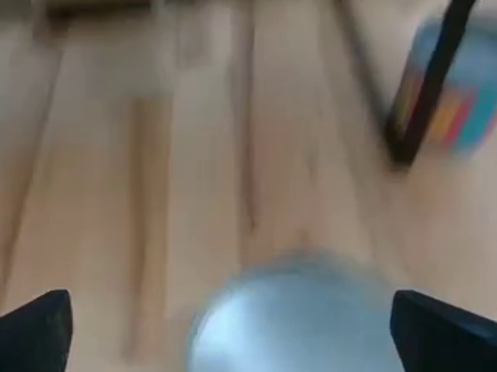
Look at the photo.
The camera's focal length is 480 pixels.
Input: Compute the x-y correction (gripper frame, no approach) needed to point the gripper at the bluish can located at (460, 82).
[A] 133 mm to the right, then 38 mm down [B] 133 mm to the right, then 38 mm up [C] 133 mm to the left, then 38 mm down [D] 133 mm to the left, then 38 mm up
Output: B
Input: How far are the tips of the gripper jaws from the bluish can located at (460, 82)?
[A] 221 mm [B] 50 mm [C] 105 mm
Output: A
